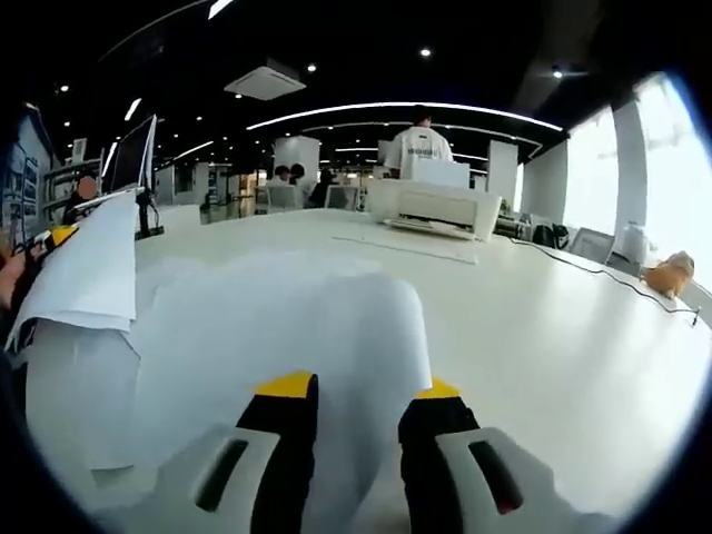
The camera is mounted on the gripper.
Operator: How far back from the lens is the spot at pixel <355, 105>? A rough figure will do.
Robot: I'd estimate 349cm.
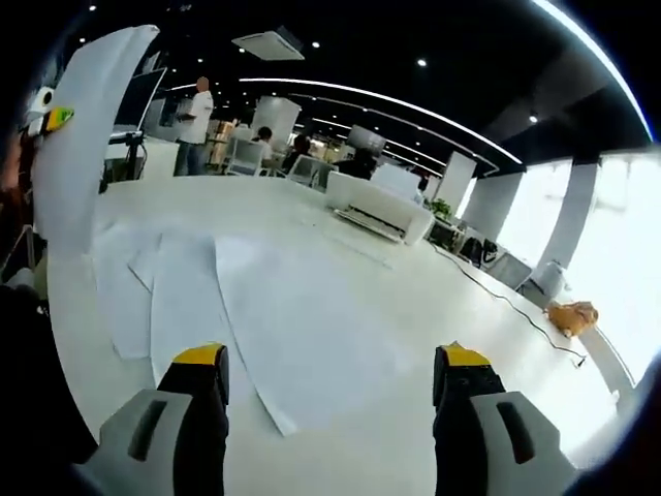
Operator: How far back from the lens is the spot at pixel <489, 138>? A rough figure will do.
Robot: I'd estimate 281cm.
